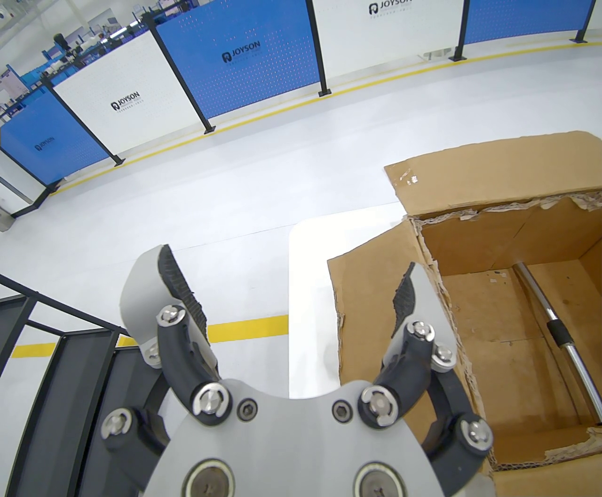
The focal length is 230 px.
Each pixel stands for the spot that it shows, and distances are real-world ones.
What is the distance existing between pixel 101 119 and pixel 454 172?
3631 mm

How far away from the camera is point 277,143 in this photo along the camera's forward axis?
6.910 ft

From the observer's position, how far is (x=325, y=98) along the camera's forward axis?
7.913 feet

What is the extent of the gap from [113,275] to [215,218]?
89.1 cm

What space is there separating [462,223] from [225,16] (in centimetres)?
275.2

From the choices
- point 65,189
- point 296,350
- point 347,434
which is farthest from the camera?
point 65,189

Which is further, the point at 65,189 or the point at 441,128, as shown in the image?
the point at 65,189

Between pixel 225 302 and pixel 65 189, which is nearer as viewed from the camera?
pixel 225 302

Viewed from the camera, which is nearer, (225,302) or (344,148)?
(225,302)

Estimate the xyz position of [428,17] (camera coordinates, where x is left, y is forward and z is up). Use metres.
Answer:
(-1.295, 1.917, 2.238)

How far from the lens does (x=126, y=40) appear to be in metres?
1.964

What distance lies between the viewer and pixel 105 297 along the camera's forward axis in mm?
1550

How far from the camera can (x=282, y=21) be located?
193.3 centimetres

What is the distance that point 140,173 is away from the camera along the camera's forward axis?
2.533m

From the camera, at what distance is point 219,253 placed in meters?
1.500

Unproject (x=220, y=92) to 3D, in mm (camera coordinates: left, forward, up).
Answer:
(778, 2388, 1754)

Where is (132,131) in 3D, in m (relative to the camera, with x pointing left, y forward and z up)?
(1.951, 2.649, 1.499)

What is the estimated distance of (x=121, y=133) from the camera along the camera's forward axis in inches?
104.41

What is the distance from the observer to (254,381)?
1020 mm

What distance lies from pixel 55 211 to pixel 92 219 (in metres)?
1.003

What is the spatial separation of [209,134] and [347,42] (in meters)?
1.736

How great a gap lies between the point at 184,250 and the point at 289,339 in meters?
1.455

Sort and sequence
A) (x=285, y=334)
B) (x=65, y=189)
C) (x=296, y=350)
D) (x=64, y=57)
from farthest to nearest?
(x=65, y=189), (x=64, y=57), (x=285, y=334), (x=296, y=350)
